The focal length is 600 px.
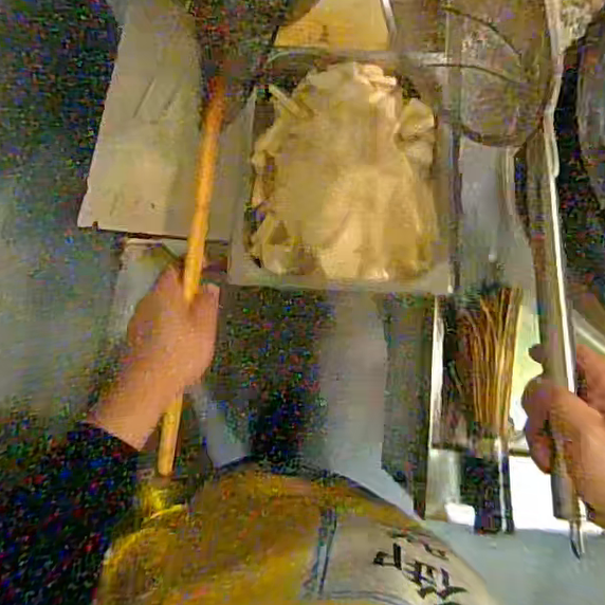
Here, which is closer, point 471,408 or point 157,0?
point 471,408

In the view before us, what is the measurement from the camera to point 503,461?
682mm

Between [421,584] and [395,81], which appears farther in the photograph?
[395,81]

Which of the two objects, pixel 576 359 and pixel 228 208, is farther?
pixel 228 208

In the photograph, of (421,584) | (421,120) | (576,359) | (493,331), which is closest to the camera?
(421,584)

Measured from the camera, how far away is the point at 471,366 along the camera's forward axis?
0.719 metres

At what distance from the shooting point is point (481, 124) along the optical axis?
77.0 centimetres

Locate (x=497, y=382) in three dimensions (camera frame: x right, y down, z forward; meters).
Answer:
(0.225, 0.089, 0.700)

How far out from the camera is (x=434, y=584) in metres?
0.404

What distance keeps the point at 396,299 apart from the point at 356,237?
9.3 centimetres

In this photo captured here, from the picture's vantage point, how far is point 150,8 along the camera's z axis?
0.857 meters

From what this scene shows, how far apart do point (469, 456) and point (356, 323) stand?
20.2 centimetres

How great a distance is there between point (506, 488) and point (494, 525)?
0.130ft

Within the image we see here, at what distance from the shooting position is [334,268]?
765mm

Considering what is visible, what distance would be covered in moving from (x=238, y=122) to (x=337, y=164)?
0.141 metres

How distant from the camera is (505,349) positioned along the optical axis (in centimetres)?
70.2

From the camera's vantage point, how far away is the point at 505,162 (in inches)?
31.11

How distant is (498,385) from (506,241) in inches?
8.38

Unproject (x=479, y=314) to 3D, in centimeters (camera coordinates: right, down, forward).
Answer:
(21.1, 1.3, 71.5)

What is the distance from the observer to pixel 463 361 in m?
0.725

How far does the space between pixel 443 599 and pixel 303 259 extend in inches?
17.74

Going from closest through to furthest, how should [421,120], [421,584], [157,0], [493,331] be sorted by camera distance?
1. [421,584]
2. [493,331]
3. [421,120]
4. [157,0]

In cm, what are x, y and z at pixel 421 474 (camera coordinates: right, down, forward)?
(14.0, 19.7, 72.9)
